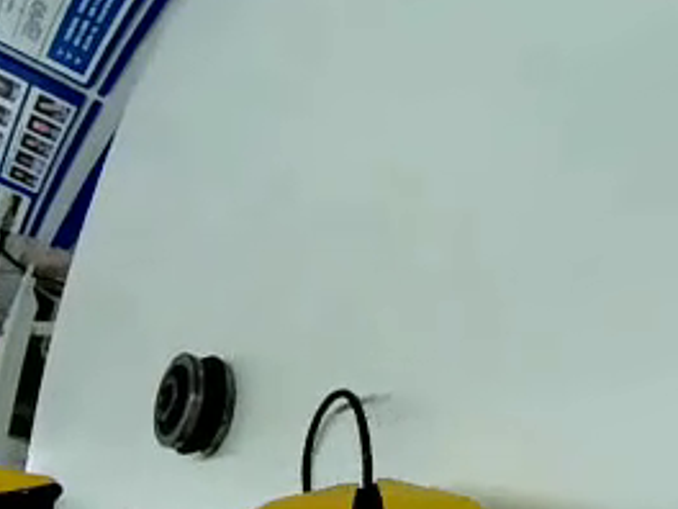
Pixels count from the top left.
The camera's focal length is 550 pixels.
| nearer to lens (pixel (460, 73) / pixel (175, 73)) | pixel (460, 73) |
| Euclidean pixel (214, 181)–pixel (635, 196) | 27.7 cm |
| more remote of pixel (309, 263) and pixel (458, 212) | pixel (309, 263) |
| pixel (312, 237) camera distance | 21.1 cm |
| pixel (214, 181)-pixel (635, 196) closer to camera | pixel (635, 196) |
